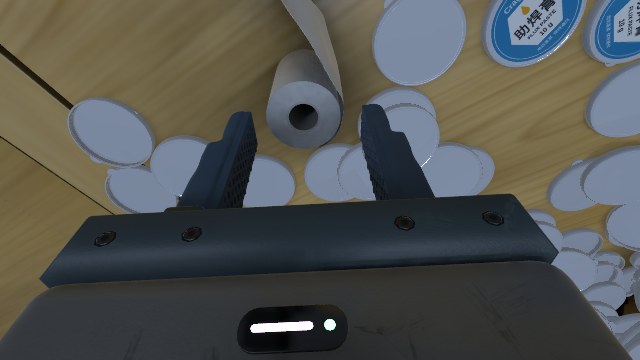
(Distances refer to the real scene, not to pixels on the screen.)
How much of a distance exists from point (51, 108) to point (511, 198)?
26.7 cm

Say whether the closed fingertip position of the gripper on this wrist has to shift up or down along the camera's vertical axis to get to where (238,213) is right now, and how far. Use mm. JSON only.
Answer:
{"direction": "down", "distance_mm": 37}

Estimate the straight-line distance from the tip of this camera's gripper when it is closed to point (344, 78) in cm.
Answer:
5.6

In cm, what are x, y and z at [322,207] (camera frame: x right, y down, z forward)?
(0.1, 0.7, 7.8)

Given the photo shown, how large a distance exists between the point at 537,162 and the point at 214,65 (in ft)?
0.822

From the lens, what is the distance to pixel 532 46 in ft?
0.600

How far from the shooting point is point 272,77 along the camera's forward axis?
196 millimetres

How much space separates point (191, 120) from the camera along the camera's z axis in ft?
0.702

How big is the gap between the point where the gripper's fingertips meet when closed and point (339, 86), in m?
0.025

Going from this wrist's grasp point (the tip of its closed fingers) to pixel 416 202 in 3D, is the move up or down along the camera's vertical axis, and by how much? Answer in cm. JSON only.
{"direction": "down", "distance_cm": 3.4}

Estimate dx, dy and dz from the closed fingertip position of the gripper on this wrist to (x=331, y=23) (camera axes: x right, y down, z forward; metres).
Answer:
(0.013, -0.062, 0.017)

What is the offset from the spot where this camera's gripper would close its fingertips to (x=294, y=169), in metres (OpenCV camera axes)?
(-0.014, 0.021, 0.081)

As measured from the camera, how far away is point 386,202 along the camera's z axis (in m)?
0.078

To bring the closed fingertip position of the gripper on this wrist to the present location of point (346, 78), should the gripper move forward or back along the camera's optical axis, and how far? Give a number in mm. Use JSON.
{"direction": "forward", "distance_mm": 37}

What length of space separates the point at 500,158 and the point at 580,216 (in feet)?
0.393

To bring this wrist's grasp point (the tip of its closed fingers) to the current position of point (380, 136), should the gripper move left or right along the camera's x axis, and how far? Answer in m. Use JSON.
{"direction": "right", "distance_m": 0.032}

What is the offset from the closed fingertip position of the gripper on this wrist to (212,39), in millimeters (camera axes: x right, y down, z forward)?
(-57, -54, 20)

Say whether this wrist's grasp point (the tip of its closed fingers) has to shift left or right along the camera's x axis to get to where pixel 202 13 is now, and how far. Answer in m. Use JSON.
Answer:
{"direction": "left", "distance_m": 0.060}

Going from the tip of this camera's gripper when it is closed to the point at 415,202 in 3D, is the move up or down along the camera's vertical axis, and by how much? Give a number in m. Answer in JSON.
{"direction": "down", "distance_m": 0.034}

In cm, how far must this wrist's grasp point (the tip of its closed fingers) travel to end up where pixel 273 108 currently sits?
2.0
